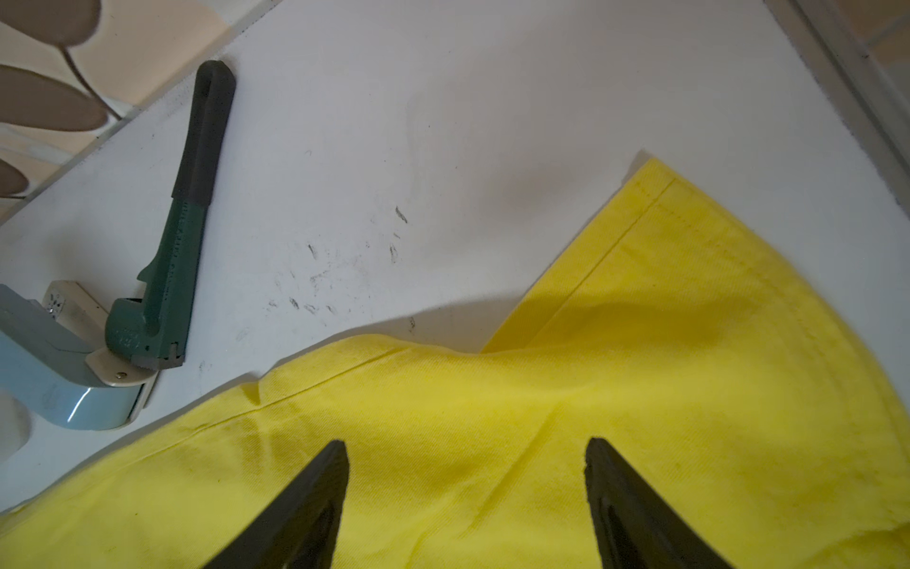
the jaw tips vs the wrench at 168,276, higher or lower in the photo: Lower.
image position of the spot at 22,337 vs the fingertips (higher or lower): Higher.
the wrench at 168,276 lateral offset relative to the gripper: 218 millimetres left.
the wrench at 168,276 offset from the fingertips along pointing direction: 147 millimetres.
